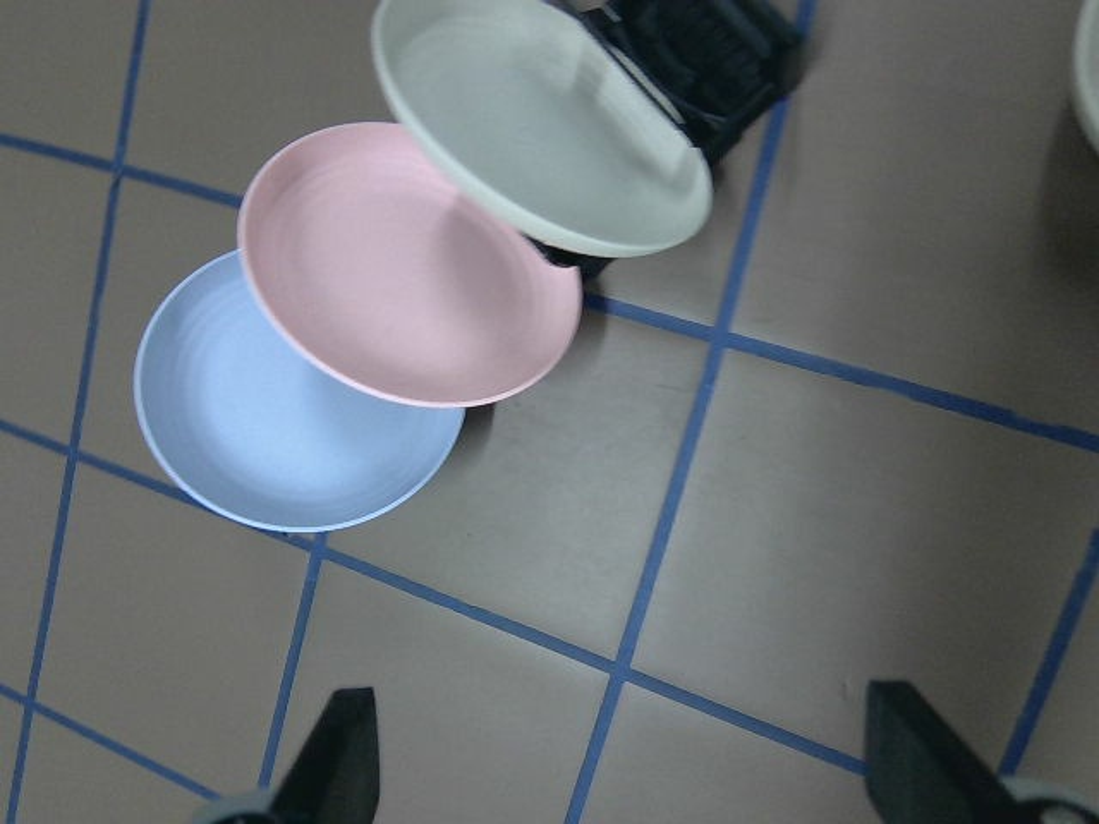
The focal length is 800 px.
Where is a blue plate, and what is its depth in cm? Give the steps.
Pixel: (287, 450)
Edge pixels: (148, 328), (399, 503)
Size in the image = √((399 - 148)² + (503 - 328)²) = 306 px
Real size ≈ 19.3 cm
Distance from the camera = focal length · real size / size in the image = 800 · 19.3 / 306 = 50.5 cm
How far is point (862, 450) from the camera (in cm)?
49.4
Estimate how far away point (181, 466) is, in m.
0.493
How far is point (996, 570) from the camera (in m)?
0.480
